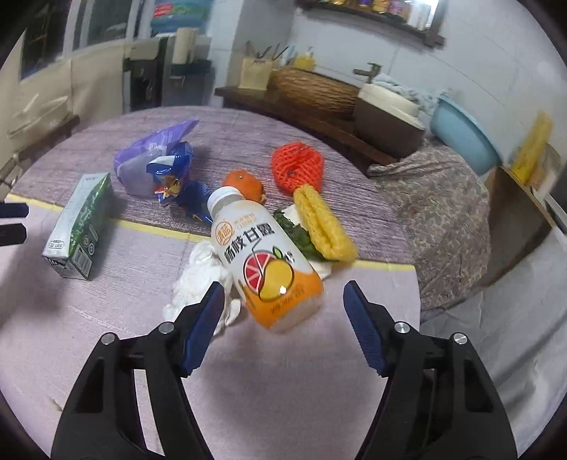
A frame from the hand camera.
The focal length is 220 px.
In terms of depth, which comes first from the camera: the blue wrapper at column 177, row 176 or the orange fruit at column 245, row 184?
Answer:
The blue wrapper.
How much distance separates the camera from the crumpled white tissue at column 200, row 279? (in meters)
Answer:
0.156 metres.
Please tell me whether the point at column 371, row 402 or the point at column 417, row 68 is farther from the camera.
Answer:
The point at column 417, row 68.
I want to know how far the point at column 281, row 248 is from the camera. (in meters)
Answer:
0.163 metres.
